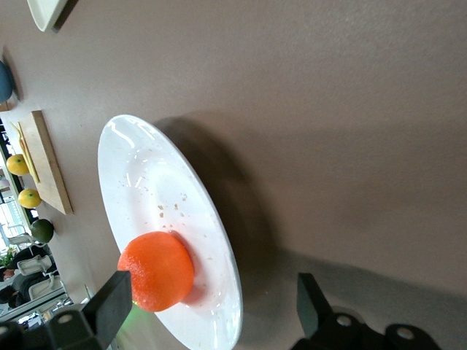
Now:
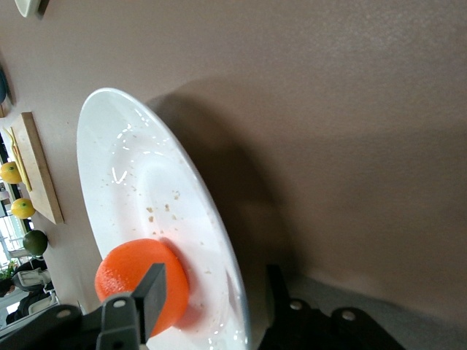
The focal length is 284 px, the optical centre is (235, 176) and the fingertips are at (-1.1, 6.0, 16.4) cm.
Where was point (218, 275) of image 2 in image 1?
[218, 260]
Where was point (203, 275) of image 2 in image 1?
[206, 260]
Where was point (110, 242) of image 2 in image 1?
[125, 233]
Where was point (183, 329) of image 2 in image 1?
[189, 304]
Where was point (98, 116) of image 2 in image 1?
[118, 133]
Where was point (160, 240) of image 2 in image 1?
[169, 233]
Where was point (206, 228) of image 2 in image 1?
[208, 224]
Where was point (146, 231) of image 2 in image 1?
[156, 224]
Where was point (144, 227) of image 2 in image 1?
[155, 221]
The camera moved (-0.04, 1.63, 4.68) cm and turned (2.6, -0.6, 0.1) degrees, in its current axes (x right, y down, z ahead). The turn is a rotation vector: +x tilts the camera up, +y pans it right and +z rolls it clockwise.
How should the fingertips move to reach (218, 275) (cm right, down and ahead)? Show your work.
Same point in image 1: (218, 260)
Lens distortion: small
With the camera's turn undone = (218, 260) rotated by (-2.6, 0.6, -0.1) degrees = (221, 274)
Shift in x = 221 − 218 = 3 px, too small to triangulate
Estimated depth ≈ 18.6 cm
Right of the camera = (x − centre x) × depth ÷ focal length = (218 − 235) × 18.6 ÷ 284 = -1.1 cm
Down from the camera = (y − centre y) × depth ÷ focal length = (275 − 176) × 18.6 ÷ 284 = 6.5 cm
Offset = (right, down, depth) − fingertips = (-1.1, 6.5, 18.6) − (-1.1, 6.0, 16.4) = (0.0, 0.5, 2.2) cm
Would the fingertips close on that exact spot? no
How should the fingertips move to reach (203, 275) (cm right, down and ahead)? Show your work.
Same point in image 1: (206, 260)
Lens distortion: small
With the camera's turn undone = (206, 260) rotated by (-2.6, 0.6, -0.1) degrees = (209, 274)
Shift in x = 209 − 203 = 6 px, too small to triangulate
Estimated depth ≈ 20.2 cm
Right of the camera = (x − centre x) × depth ÷ focal length = (203 − 235) × 20.2 ÷ 284 = -2.3 cm
Down from the camera = (y − centre y) × depth ÷ focal length = (275 − 176) × 20.2 ÷ 284 = 7.0 cm
Offset = (right, down, depth) − fingertips = (-2.3, 7.0, 20.2) − (-1.1, 6.0, 16.4) = (-1.2, 1.0, 3.8) cm
Would the fingertips close on that exact spot? no
